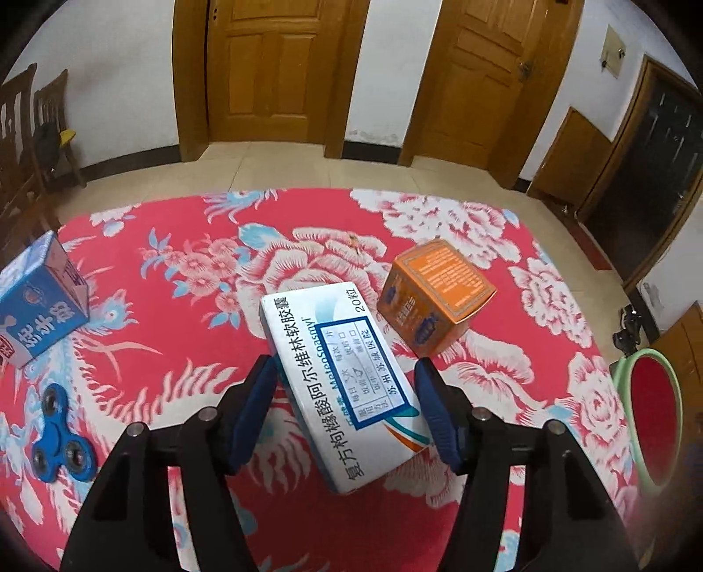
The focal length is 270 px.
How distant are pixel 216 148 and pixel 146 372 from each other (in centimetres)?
176.6

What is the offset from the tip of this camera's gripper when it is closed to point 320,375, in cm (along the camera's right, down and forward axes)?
(-1.1, -0.2, -2.9)

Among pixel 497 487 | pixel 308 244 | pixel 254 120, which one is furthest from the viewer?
pixel 254 120

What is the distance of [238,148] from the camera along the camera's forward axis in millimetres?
1425

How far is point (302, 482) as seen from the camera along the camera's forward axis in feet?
0.341

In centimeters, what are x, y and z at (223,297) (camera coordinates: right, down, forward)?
(-8.0, 0.4, 16.1)

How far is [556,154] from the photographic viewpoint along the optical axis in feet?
4.611

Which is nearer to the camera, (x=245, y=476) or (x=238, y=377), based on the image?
(x=245, y=476)

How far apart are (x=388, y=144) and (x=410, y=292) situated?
1.571 meters

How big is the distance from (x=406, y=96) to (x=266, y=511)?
163.3 centimetres

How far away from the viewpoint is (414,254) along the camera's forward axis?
14.4 centimetres

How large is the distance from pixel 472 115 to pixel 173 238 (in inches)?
79.17

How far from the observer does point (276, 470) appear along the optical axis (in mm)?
106

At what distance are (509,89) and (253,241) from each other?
212.7 cm

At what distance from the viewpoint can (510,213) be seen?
29.7 centimetres

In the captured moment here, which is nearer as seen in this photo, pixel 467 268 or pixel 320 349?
pixel 320 349

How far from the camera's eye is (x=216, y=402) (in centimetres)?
12.0

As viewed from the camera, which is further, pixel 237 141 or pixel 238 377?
pixel 237 141

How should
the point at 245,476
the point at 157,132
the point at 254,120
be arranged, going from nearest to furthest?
the point at 245,476 < the point at 157,132 < the point at 254,120

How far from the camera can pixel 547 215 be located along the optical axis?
63.94 inches

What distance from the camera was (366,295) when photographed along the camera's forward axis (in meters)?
0.179

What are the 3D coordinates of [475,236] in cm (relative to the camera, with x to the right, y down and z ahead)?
(12.7, -5.5, 24.5)

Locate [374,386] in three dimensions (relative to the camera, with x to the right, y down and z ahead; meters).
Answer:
(0.011, 0.039, 0.106)

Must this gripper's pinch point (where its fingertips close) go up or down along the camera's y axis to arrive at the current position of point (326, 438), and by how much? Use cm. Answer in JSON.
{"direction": "down", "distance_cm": 1.8}

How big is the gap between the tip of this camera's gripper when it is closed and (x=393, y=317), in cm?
4.3

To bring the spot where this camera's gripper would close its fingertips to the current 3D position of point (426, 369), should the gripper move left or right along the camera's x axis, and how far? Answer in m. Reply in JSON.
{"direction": "right", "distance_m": 0.032}

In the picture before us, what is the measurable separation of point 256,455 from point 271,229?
16.2cm
